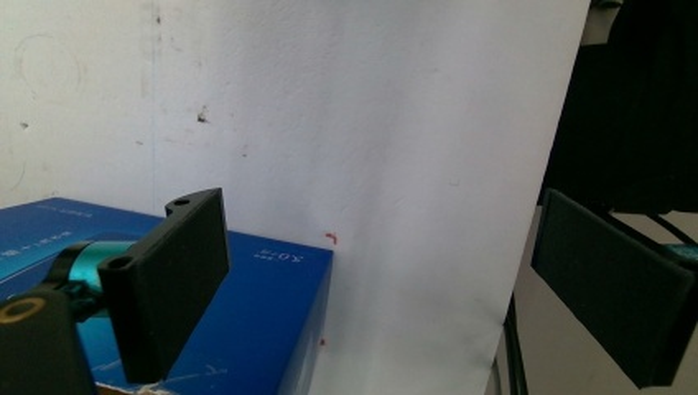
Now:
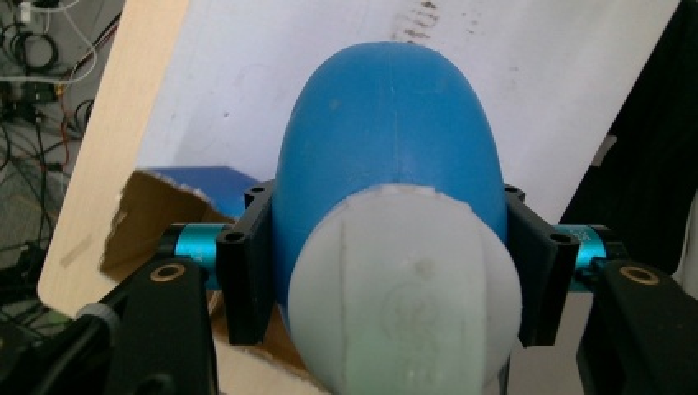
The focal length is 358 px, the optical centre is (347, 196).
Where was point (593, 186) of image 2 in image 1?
[599, 67]
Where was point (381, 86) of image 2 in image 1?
moved
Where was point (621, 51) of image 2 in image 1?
out of view
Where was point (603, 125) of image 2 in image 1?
out of view
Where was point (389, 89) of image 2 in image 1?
moved
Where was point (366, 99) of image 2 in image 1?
moved
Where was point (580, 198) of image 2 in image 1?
[584, 90]
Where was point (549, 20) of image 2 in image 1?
out of view
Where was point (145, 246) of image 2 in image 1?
out of view
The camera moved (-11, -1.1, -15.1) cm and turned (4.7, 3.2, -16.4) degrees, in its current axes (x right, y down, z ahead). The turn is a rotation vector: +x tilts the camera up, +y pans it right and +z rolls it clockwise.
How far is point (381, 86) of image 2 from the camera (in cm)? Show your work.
In image 1: it moved, so can't triangulate
Depth ≈ 8.7 cm
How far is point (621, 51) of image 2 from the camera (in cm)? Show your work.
In image 1: out of view, so can't triangulate
Depth ≈ 38.5 cm
